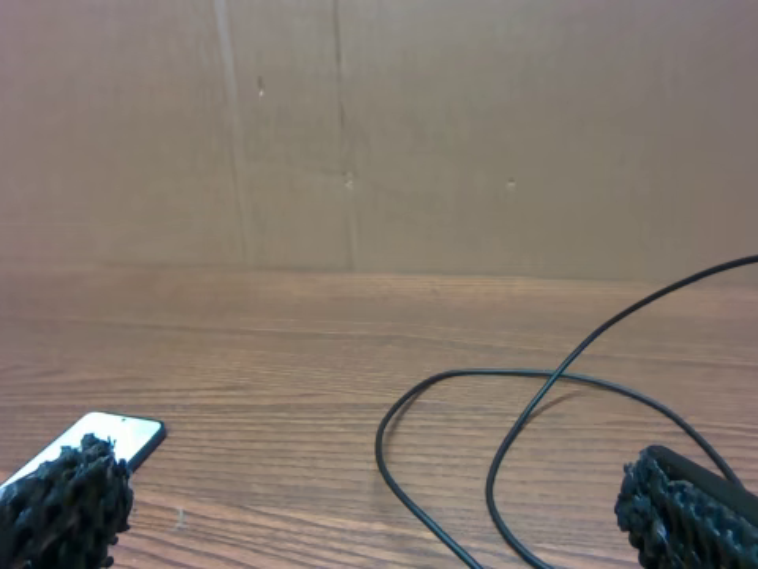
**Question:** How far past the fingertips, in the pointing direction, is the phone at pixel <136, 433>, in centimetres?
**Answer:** Approximately 22.4cm.

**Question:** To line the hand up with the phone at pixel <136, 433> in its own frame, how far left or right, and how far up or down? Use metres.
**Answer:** Go 0.187m to the left and 0.188m down.

